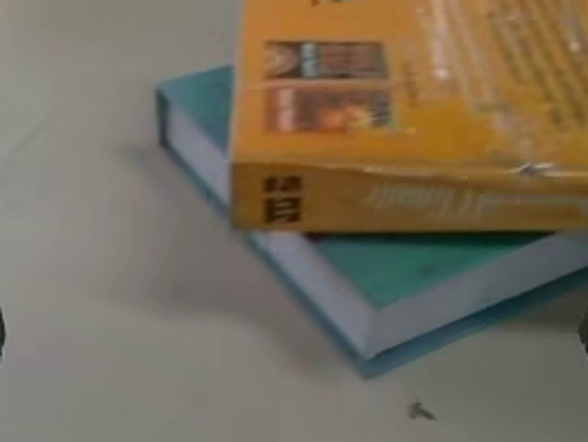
(1) camera to the surface at (417, 194) distance pls
In millimeters, please.
Solution: 286
(2) How far is the surface at (35, 281) located from the surface at (417, 194) (millimeters)?
Solution: 143
(3) What's the 3D distance the surface at (88, 86) to the surface at (334, 155) (millimeters)?
Solution: 195
(4) depth check: the surface at (94, 295) vs the surface at (286, 419), which is farther
Solution: surface at (94, 295)
(5) What's farther from the viewpoint: the surface at (88, 86) or the surface at (35, 281)?
Solution: surface at (88, 86)
(6) Which object, the surface at (29, 249) or the surface at (334, 155), has more distance to the camera?
Solution: surface at (29, 249)
(7) how far the surface at (29, 249) from the surface at (286, 419)
In millimeters, please.
Solution: 128
